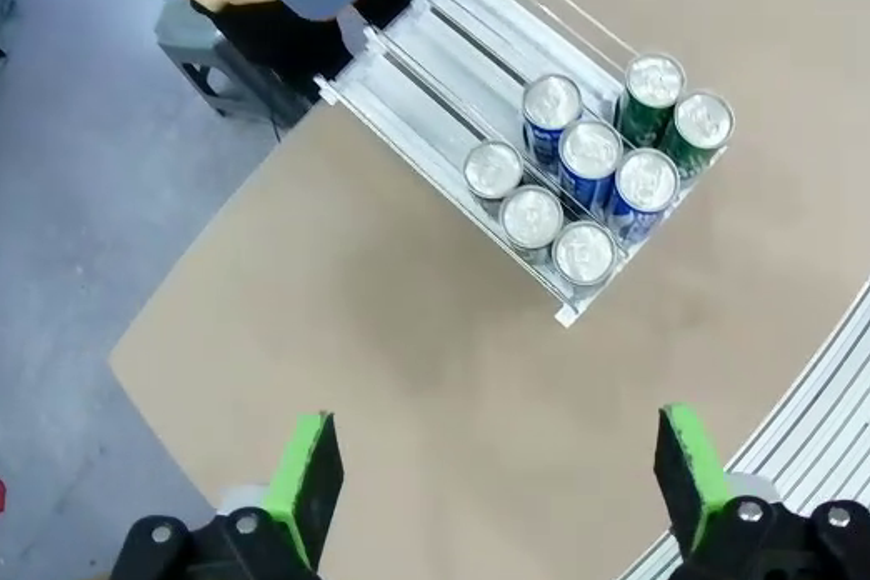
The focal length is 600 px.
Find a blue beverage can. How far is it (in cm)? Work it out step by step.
Location: (590, 145)
Edge pixels: (561, 158), (614, 172)
Span in the image = √((614 − 561)² + (172 − 158)²) = 55 px
Physical span ≈ 4.4 cm
Distance from the camera = focal length × physical span / span in the image = 600 × 4.4 / 55 = 48.0 cm
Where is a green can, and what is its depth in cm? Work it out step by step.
Location: (654, 77)
Edge pixels: (624, 90), (673, 110)
Span in the image = √((673 − 624)² + (110 − 90)²) = 53 px
Physical span ≈ 4.5 cm
Distance from the camera = focal length × physical span / span in the image = 600 × 4.5 / 53 = 50.9 cm
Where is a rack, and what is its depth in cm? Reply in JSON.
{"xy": [435, 82], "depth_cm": 65.1}
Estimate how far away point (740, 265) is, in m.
0.591
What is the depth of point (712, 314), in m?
0.585
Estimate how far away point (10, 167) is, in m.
1.717
